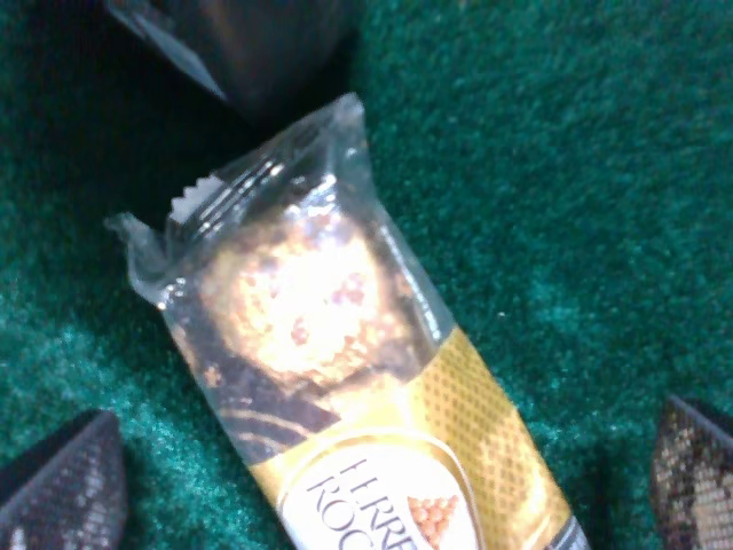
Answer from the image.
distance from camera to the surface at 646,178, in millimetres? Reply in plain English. The distance between the lens and the surface at 646,178 is 146mm.
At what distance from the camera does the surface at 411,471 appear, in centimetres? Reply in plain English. The surface at 411,471 appears at a camera distance of 11.3cm.
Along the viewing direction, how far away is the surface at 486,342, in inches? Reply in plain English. The range from the camera to the surface at 486,342 is 5.7in.
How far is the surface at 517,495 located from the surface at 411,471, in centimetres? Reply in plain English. Measured point to point, the surface at 517,495 and the surface at 411,471 are 2.3cm apart.
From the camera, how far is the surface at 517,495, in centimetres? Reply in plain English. From where the picture was taken, the surface at 517,495 is about 12.3cm away.
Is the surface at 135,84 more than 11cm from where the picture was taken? yes
